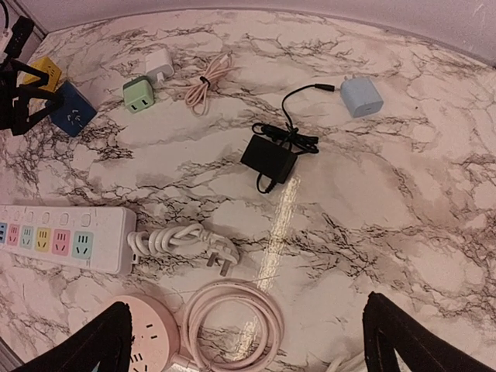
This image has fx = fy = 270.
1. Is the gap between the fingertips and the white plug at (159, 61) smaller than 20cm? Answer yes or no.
no
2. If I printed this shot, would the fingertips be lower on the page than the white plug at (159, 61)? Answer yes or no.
yes
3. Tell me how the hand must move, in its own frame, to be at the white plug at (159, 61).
left by 12.4cm; up by 9.6cm; forward by 34.8cm
